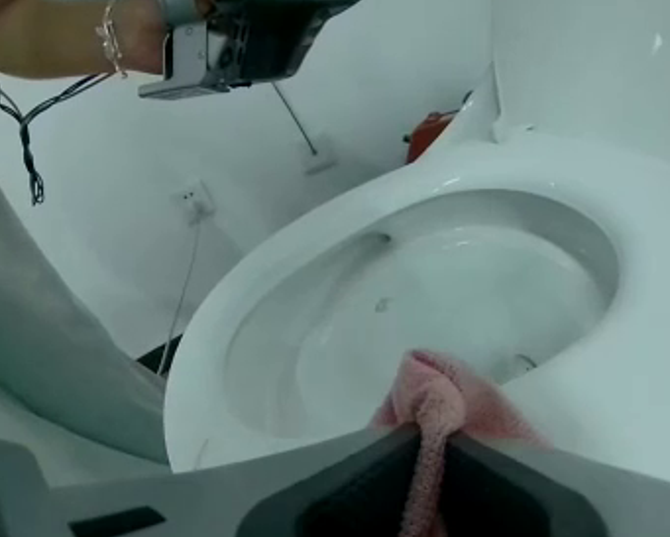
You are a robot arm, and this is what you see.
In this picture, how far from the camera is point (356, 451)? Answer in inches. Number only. 3.2
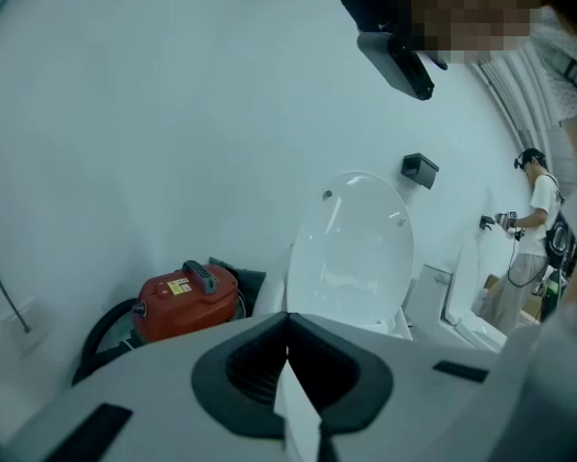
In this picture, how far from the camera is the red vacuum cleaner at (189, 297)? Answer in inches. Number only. 13.8
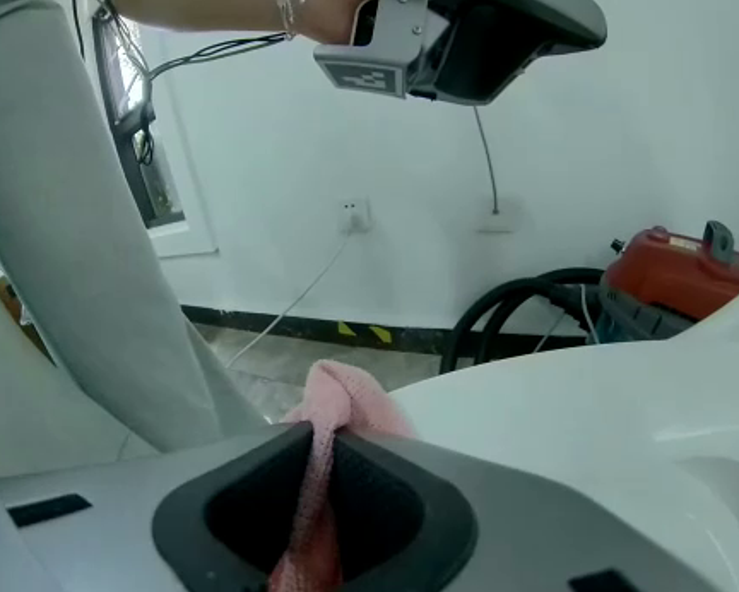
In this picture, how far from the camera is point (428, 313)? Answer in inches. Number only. 28.6
